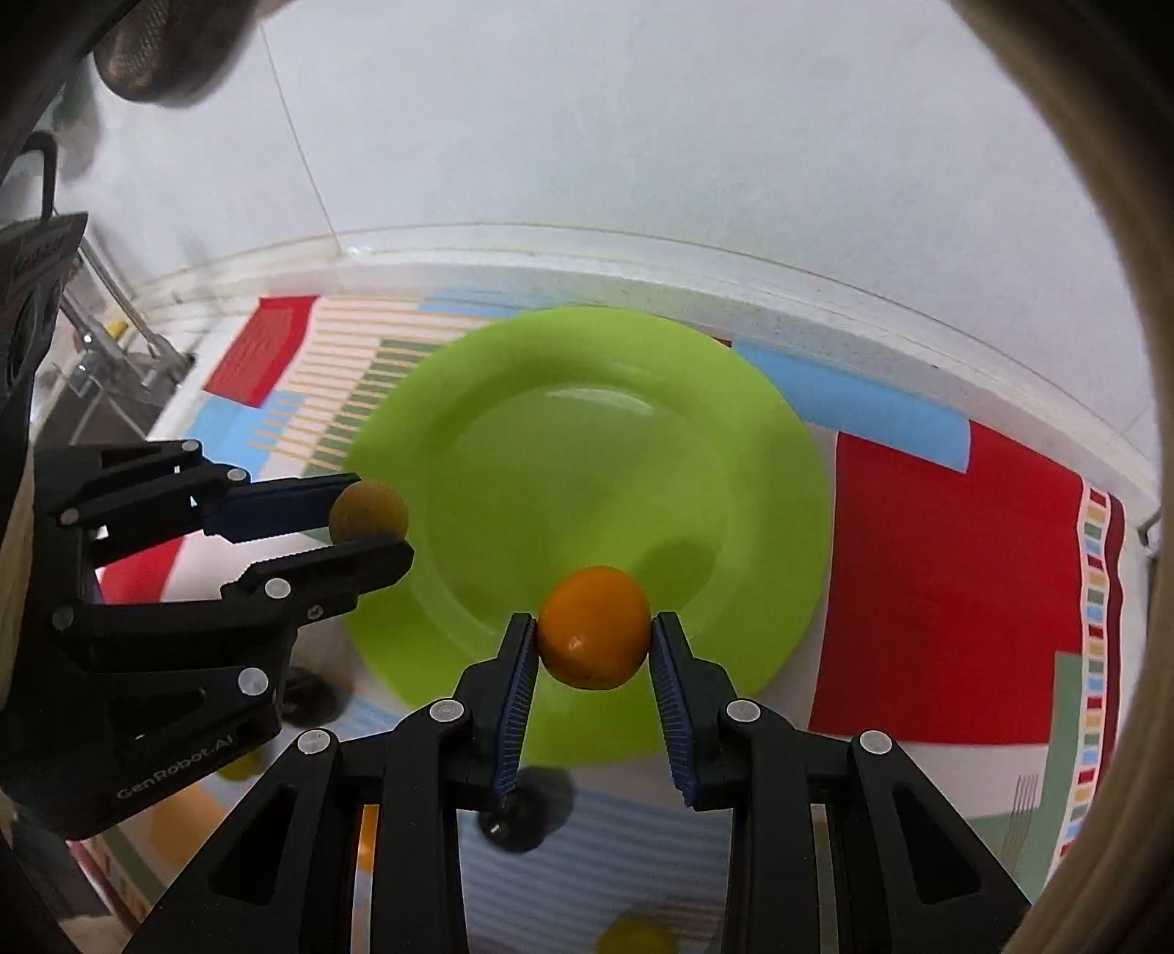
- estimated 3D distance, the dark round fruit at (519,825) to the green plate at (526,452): 0.157 m
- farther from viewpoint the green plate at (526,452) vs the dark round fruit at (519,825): The green plate
